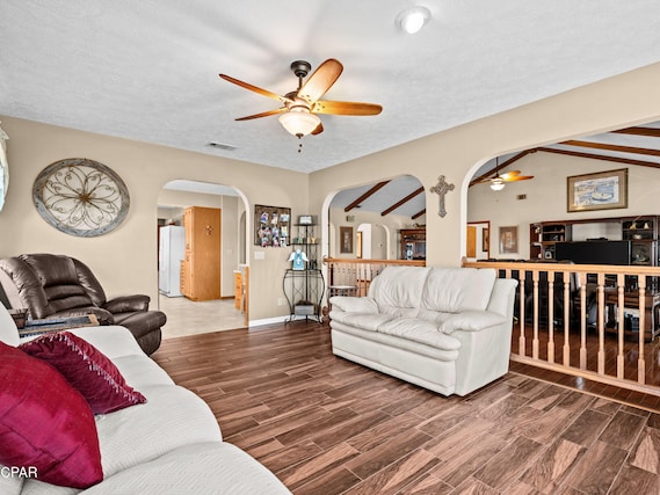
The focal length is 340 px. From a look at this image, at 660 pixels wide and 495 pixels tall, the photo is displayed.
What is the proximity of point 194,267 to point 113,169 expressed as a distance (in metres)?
4.10

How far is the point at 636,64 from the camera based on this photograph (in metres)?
2.62

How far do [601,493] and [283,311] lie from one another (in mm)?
4661

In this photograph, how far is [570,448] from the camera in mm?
2086

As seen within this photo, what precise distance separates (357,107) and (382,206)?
27.1 ft

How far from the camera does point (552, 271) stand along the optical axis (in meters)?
3.32

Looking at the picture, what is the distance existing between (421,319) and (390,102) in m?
2.16

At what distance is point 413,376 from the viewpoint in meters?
2.96

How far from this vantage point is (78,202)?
12.9ft

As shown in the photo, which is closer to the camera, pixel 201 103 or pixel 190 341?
pixel 201 103

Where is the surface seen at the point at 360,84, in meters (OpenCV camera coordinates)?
(0.26, -1.40, 2.91)

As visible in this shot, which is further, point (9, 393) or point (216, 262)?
point (216, 262)

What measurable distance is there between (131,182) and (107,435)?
12.5ft

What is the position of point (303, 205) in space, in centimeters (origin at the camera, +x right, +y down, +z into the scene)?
(-49, -76, 617)

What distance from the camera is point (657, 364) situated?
3.38 meters

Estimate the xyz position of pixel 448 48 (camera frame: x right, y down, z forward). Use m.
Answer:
(0.83, -1.40, 2.40)

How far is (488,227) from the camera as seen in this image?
9.69m

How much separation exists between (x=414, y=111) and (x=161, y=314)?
3.40m

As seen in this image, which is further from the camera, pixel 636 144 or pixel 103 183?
pixel 636 144

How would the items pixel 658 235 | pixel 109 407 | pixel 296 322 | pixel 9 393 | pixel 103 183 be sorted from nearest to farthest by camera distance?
1. pixel 9 393
2. pixel 109 407
3. pixel 103 183
4. pixel 296 322
5. pixel 658 235

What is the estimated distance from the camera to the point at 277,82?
290 centimetres

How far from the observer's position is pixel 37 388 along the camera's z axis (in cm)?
98

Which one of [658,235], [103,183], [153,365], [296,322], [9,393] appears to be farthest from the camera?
[658,235]
